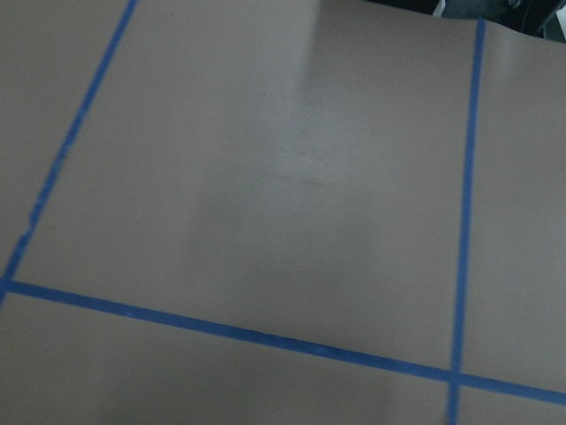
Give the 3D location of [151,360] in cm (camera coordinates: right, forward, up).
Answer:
(-11.1, 34.4, -12.6)

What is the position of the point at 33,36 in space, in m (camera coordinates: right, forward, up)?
(-0.271, 0.439, 0.188)

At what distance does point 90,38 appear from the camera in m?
0.444

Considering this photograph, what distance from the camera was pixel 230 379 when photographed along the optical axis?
34.5 cm

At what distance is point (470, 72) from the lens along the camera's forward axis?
1.536 ft

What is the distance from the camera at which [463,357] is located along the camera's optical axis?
36.5 cm

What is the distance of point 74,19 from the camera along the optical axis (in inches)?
17.75

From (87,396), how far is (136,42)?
1.163 feet

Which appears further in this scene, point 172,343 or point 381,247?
point 381,247

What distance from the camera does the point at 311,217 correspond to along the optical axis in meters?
0.397

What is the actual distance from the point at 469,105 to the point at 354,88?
0.130m

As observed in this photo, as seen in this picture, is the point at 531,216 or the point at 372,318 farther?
the point at 531,216

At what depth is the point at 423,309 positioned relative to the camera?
0.376 meters

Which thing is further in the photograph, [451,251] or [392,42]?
[392,42]

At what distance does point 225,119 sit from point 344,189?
0.142m

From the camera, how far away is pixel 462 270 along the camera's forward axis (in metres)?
0.391

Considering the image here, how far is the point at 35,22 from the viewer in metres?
0.445

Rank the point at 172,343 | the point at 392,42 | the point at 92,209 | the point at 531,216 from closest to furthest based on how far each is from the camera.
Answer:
the point at 172,343
the point at 92,209
the point at 531,216
the point at 392,42

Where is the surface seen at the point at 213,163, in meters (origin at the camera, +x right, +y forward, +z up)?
(-0.070, 0.407, 0.048)

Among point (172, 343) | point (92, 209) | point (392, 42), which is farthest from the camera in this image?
point (392, 42)

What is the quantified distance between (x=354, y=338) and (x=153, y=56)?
1.167 ft

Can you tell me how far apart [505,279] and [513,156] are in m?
0.136

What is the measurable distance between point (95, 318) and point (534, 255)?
0.415 m
